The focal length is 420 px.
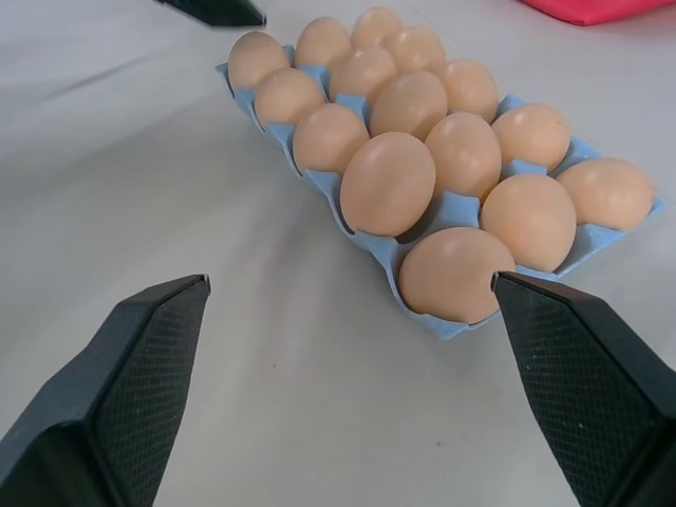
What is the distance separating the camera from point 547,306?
0.080 metres

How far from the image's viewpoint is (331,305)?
20.0 centimetres

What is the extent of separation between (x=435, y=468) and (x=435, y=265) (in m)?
0.076

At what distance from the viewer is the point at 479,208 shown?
0.677 ft

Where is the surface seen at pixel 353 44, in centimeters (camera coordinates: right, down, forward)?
(1.6, -15.6, 30.9)

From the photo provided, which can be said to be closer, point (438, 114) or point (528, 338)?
point (528, 338)

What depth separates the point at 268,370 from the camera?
7.00 inches

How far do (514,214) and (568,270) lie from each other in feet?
0.130

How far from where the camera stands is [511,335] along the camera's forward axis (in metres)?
0.096

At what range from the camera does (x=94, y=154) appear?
0.265m

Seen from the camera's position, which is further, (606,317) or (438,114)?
(438,114)

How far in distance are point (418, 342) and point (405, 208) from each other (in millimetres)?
60

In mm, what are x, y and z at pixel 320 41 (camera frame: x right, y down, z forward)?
(-8, -146, 286)

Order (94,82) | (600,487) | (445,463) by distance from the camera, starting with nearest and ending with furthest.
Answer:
1. (600,487)
2. (445,463)
3. (94,82)

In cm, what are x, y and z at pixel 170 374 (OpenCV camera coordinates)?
(-3.1, 2.3, 7.9)

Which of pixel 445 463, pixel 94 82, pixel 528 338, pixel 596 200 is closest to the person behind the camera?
pixel 528 338

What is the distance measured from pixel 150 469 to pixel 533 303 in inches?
3.09

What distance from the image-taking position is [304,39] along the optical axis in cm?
29.1

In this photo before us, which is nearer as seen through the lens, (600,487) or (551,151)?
(600,487)

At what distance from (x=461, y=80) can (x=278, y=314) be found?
0.176 m

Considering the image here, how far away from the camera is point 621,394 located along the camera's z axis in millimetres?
61

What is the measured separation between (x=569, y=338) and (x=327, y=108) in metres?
0.177

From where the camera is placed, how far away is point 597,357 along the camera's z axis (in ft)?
0.216
